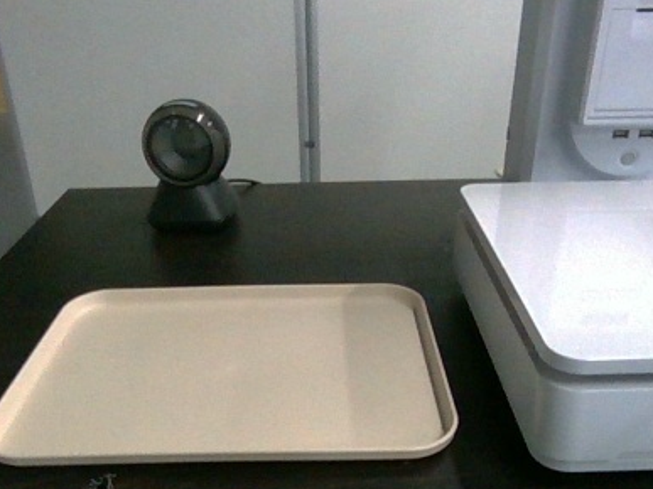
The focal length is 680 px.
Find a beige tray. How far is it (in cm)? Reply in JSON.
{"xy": [235, 373], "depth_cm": 49.4}
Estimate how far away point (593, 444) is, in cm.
36.9
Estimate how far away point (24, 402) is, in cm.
47.1
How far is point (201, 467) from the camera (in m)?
0.415
